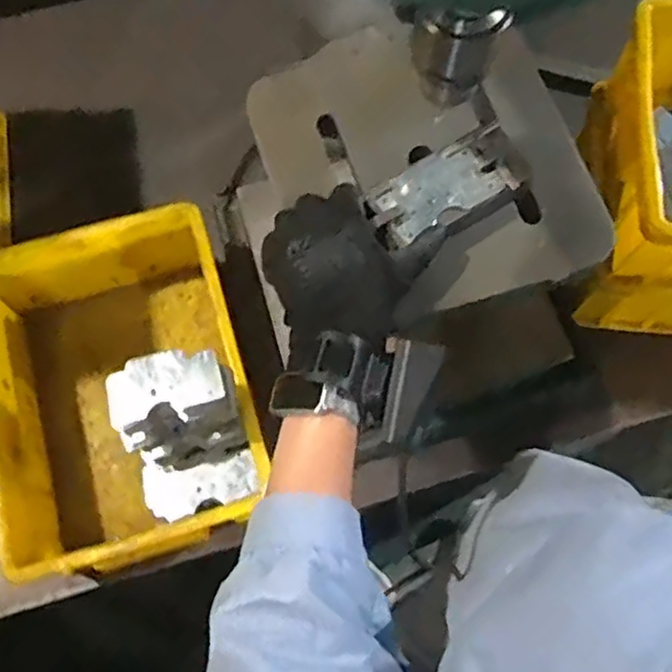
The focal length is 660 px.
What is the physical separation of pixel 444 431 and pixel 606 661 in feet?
1.59

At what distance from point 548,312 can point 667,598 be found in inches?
19.14

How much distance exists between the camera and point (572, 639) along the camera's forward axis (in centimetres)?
27.3

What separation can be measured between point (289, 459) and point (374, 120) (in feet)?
1.01

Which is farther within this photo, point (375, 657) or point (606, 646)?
point (375, 657)

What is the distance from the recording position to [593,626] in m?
0.27

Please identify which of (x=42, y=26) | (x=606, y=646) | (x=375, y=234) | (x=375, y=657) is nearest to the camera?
(x=606, y=646)

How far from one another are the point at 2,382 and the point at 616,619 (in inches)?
24.62

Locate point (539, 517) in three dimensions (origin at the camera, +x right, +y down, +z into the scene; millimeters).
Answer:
(144, 129, 472)

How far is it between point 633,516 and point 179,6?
0.93 m

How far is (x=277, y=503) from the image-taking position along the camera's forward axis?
0.39m

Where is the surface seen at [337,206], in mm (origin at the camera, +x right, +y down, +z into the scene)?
(1, -91, 468)

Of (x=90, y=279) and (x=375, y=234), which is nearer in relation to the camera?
(x=375, y=234)

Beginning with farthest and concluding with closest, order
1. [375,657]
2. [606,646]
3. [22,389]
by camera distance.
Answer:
[22,389]
[375,657]
[606,646]

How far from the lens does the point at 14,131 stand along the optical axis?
84.4 cm

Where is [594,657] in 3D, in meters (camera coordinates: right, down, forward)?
(0.102, 0.127, 0.263)

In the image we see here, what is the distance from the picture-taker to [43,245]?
70.7 centimetres

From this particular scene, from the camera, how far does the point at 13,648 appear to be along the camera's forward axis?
1.47 metres

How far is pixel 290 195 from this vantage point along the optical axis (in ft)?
1.80

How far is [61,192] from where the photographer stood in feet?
2.77

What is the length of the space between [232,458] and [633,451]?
0.96 meters

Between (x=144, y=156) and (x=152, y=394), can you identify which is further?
(x=144, y=156)

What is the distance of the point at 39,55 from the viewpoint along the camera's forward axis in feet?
3.19
